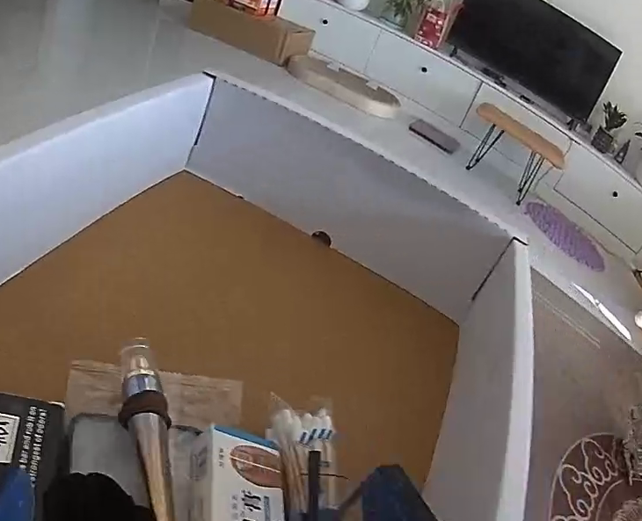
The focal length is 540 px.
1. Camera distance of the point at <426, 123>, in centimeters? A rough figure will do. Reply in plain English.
In camera coordinates, the point at <426, 123> has a depth of 285 centimeters.
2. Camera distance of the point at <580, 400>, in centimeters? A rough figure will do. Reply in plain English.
In camera coordinates, the point at <580, 400> has a depth of 48 centimeters.
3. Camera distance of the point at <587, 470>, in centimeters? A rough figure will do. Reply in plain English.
In camera coordinates, the point at <587, 470> has a depth of 41 centimeters.
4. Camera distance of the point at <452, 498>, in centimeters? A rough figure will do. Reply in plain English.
In camera coordinates, the point at <452, 498> has a depth of 26 centimeters.
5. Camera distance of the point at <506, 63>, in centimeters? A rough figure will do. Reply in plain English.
In camera coordinates, the point at <506, 63> has a depth of 275 centimeters.
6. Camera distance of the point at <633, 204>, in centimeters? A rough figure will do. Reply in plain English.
In camera coordinates, the point at <633, 204> has a depth of 259 centimeters.
